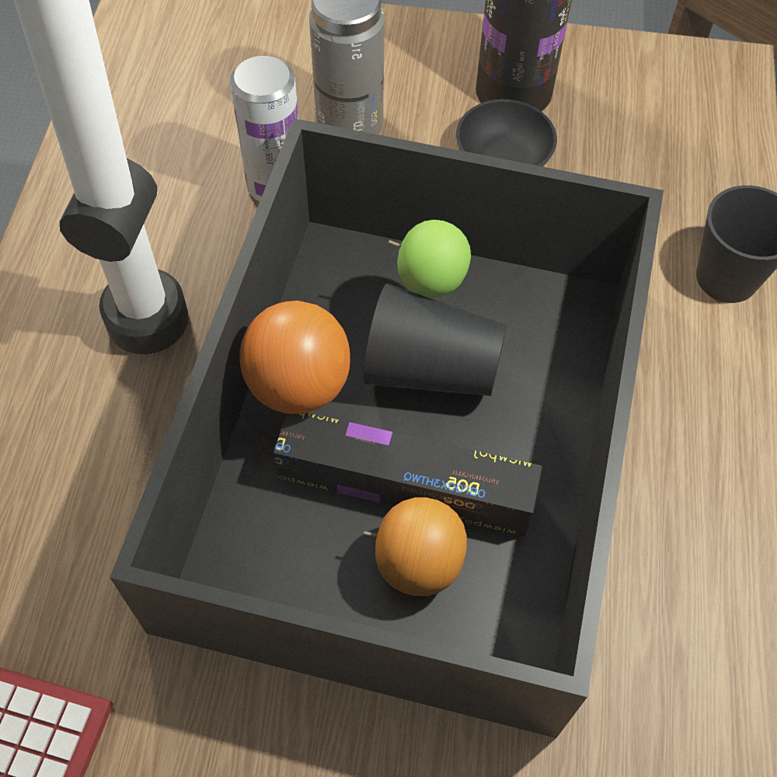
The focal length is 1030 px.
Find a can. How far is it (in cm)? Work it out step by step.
Pixel: (263, 115)
Endpoints: (238, 131), (290, 123)
Size in pixels = sqrt((290 - 238)**2 + (131 - 123)**2) = 53 px
Actual size ~ 4.6 cm
Depth = focal length * actual size / size in pixels = 1030 * 4.6 / 53 = 89.4 cm
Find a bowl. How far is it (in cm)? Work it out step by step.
Pixel: (507, 132)
Endpoints: (460, 120), (556, 138)
Size in pixels = sqrt((556 - 460)**2 + (138 - 120)**2) = 98 px
Actual size ~ 9.2 cm
Depth = focal length * actual size / size in pixels = 1030 * 9.2 / 98 = 96.7 cm
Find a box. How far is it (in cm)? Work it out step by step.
Pixel: (406, 470)
Endpoints: (277, 441), (535, 501)
Size in pixels = sqrt((535 - 277)**2 + (501 - 441)**2) = 265 px
Actual size ~ 19.5 cm
Depth = focal length * actual size / size in pixels = 1030 * 19.5 / 265 = 75.8 cm
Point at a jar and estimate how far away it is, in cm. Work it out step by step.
Pixel: (348, 63)
Endpoints: (312, 67), (383, 67)
Size in pixels = 383 - 312 = 71 px
Actual size ~ 6.2 cm
Depth = focal length * actual size / size in pixels = 1030 * 6.2 / 71 = 89.9 cm
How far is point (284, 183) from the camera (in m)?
0.816
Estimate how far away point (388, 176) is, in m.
0.854
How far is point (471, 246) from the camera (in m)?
0.906
